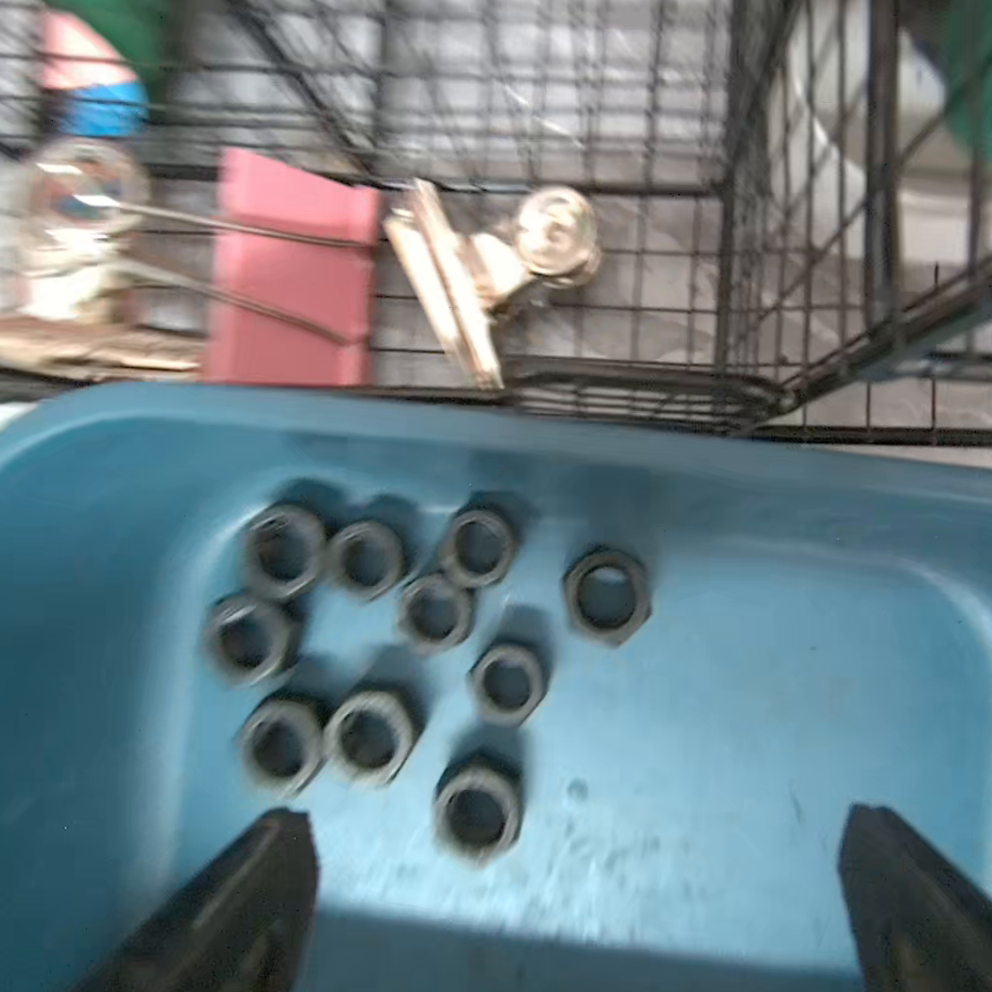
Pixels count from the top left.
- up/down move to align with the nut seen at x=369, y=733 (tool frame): 3.8 centimeters down.
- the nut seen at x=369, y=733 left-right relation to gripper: Left.
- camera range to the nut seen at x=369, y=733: 16.1 centimeters.
